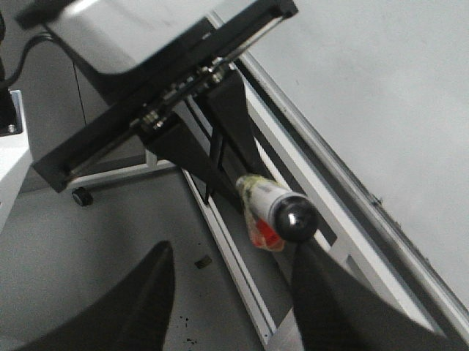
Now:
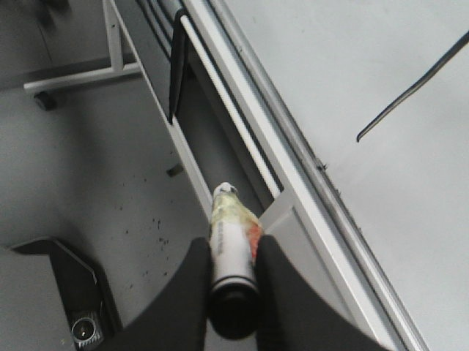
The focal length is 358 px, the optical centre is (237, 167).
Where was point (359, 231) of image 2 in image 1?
[426, 262]
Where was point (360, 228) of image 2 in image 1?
[427, 258]
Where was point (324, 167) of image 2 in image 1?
[379, 201]
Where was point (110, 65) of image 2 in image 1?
[145, 161]
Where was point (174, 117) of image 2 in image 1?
[209, 197]
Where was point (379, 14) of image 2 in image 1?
[420, 46]
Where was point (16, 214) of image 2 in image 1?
[42, 309]
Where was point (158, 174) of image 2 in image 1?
[187, 265]
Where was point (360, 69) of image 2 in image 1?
[408, 96]
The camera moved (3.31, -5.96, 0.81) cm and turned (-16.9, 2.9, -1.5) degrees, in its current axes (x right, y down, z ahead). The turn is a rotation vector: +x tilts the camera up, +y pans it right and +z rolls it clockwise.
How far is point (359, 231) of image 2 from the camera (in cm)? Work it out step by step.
In image 1: (426, 262)
Lens distortion: small
Corrected for the turn = (426, 262) rotated by (16.9, -2.9, 1.5) degrees = (396, 158)
Disparity in y = 158 − 231 = -73 px
Pixels from centre = 158 − 167 = -9 px
Depth = (focal length × move down − pixels from centre × move ahead) ÷ disparity = (358 × (-5.96) − (-9) × 0.81) ÷ (-73) = (-2133.68 − (-7.29)) ÷ (-73) = -2126.39 ÷ (-73) = 29.1 cm
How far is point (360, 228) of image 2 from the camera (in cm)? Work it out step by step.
In image 1: (427, 258)
Lens distortion: small
Corrected for the turn = (427, 258) rotated by (16.9, -2.9, 1.5) degrees = (398, 154)
Disparity in y = 154 − 228 = -74 px
Pixels from centre = 154 − 167 = -13 px
Depth = (focal length × move down − pixels from centre × move ahead) ÷ disparity = (358 × (-5.96) − (-13) × 0.81) ÷ (-74) = (-2133.68 − (-10.53)) ÷ (-74) = -2123.15 ÷ (-74) = 28.7 cm
